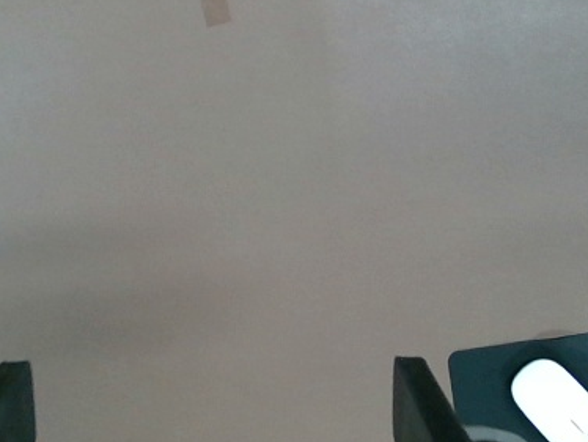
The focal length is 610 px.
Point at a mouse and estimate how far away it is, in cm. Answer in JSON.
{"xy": [555, 401], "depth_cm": 56.4}
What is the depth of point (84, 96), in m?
0.575
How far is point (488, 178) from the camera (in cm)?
57.4
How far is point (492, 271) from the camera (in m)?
0.579
